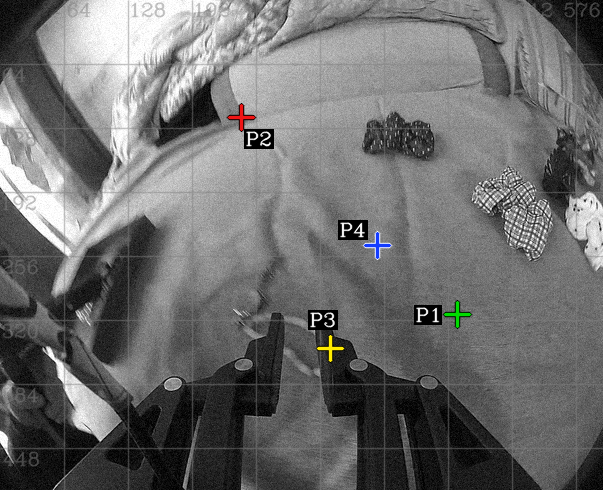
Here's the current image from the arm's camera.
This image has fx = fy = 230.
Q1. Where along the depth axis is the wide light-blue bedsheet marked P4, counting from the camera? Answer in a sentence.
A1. It's roughly 185 millimeters from the lens.

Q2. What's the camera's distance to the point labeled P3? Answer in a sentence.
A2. It's 91 millimeters away.

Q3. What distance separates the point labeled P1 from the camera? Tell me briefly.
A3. Approximately 129 millimeters.

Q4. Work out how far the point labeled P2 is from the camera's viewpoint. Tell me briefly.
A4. Somewhere near 522 millimeters.

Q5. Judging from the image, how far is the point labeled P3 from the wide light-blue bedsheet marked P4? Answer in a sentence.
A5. It comes to 118 millimeters.

